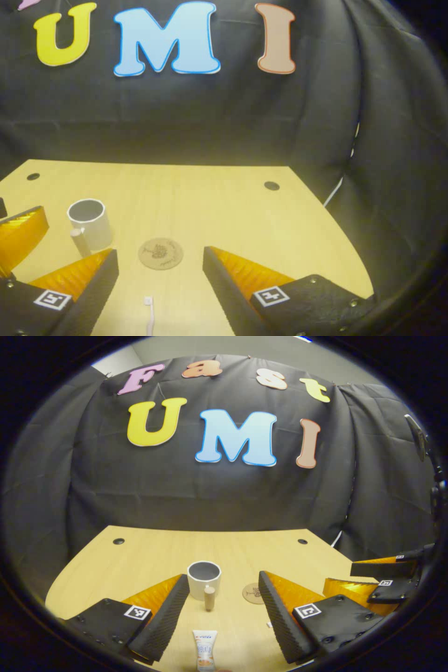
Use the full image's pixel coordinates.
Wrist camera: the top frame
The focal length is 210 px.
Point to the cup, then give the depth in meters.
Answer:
(89, 222), 0.280 meters

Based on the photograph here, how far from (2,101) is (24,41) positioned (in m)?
0.358

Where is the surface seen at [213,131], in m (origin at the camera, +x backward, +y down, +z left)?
(-0.674, -0.139, 0.033)

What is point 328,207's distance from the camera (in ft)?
2.613

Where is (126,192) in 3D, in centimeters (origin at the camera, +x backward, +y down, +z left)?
(-52.2, 8.1, 27.4)

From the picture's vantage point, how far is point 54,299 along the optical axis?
4.4cm

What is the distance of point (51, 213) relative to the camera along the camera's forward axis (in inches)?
14.19

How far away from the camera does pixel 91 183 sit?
1.740 ft

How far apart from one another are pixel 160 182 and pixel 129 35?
1.886ft

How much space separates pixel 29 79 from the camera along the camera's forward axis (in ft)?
1.485

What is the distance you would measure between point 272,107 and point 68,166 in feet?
2.603

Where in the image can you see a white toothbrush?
(150, 325)

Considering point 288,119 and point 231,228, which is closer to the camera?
point 231,228

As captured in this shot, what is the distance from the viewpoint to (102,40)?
1.555 ft

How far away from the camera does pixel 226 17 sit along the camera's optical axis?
49.6cm

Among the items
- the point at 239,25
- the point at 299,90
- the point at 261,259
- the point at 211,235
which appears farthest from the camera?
the point at 299,90

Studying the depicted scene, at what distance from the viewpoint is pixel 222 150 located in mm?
714

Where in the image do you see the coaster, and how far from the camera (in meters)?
(162,253), 0.351 meters

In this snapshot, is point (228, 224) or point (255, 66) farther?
point (255, 66)

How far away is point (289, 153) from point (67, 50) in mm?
960
